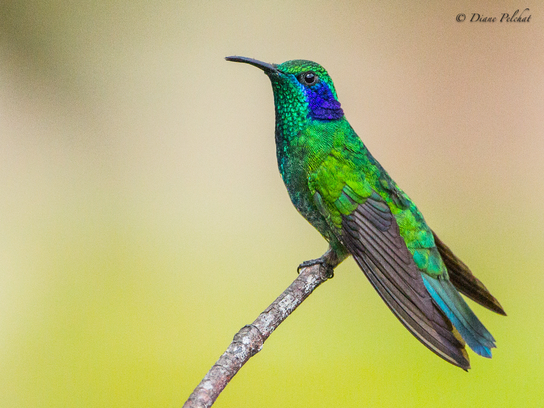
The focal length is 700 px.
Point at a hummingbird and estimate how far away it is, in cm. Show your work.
Pixel: (371, 217)
Edges: (251, 58), (484, 356)
Size in the image = √((484 − 251)² + (356 − 58)²) = 378 px
Real size ≈ 10.0 cm
Depth = focal length × real size / size in the image = 700 × 10.0 / 378 = 18.5 cm
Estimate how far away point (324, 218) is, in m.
0.186
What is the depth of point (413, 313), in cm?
17.0
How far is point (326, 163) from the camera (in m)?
0.185
